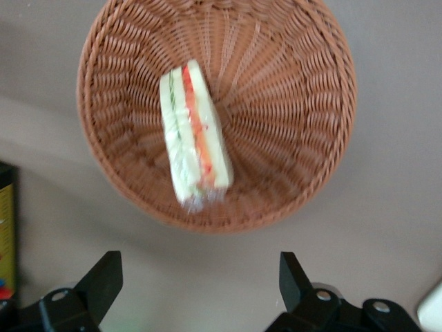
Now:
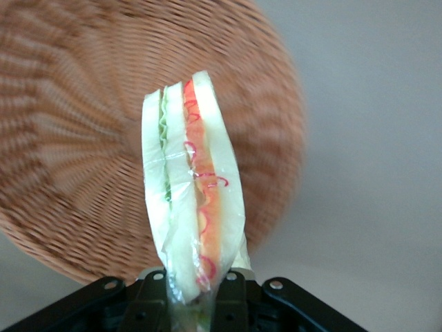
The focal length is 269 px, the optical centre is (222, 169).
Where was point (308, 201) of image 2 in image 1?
[342, 170]
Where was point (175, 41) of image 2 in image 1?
[250, 32]
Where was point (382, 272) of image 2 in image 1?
[395, 229]
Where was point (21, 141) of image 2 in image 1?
[121, 108]
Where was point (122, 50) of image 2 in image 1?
[206, 37]
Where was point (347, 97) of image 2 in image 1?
[388, 87]
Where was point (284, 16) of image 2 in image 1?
[345, 13]
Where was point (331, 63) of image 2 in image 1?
[379, 56]
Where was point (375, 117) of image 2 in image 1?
[409, 105]
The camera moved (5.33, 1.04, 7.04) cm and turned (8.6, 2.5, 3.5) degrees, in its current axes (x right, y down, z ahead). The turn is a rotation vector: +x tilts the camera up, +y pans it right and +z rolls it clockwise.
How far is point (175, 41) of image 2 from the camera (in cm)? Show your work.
Match in image 1: (250, 32)
Lens distortion: small
Corrected for the turn = (250, 32) rotated by (-8.6, -2.5, -3.5) degrees = (230, 79)
Disparity in x = 230 - 175 = 55 px
Pixels from centre = 230 - 222 = 8 px
Depth = (focal length · move right - pixels from centre · move ahead) / disparity = (269 · 5.33 - 8 · 7.04) / 55 = (1433.77 - 56.32) / 55 = 1377.45 / 55 = 25.0 cm
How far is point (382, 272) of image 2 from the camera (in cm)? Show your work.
Match in image 1: (395, 229)
Lens distortion: small
Corrected for the turn = (395, 229) rotated by (-8.6, -2.5, -3.5) degrees = (390, 260)
Disparity in y = 260 - 272 = -12 px
Pixels from centre = 260 - 169 = 91 px
Depth = (focal length · move down - pixels from centre · move ahead) / disparity = (269 · 1.04 - 91 · 7.04) / (-12) = (279.76 - 640.64) / (-12) = -360.88 / (-12) = 30.1 cm
